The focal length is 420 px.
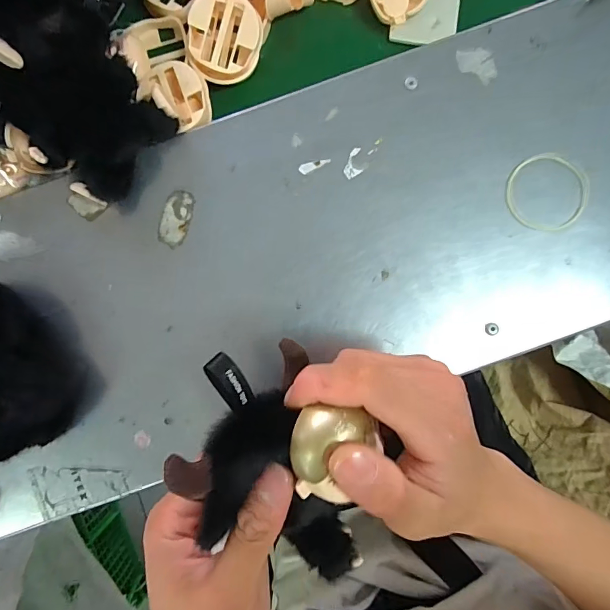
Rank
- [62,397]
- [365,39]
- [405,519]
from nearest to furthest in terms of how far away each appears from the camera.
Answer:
[405,519], [62,397], [365,39]

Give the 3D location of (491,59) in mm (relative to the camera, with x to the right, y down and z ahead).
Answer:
(138, -182, 317)

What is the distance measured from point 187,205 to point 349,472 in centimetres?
22.4

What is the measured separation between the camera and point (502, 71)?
12.44 inches

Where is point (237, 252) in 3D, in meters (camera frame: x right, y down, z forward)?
(-0.050, -0.039, 0.305)

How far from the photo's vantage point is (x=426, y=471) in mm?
191

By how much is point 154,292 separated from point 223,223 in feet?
0.237

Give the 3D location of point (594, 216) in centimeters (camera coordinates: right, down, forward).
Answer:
(20.7, -6.3, 31.1)

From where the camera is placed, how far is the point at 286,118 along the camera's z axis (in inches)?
12.34

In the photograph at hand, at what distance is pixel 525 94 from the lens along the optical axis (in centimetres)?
31.4

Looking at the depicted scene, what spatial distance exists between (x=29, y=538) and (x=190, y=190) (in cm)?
52.1

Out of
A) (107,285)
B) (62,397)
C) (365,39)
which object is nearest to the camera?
(62,397)

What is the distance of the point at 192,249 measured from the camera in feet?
1.001

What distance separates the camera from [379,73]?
0.317m

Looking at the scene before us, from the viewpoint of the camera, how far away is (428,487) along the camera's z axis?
192mm

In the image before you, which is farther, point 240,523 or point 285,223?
point 285,223

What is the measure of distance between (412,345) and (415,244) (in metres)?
0.073

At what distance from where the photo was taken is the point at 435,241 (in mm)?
311

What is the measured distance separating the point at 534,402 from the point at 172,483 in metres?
0.621

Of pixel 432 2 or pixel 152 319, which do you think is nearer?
pixel 152 319

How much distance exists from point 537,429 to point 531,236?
43.2 centimetres

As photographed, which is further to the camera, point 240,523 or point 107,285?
point 107,285

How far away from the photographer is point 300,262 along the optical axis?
1.006 ft
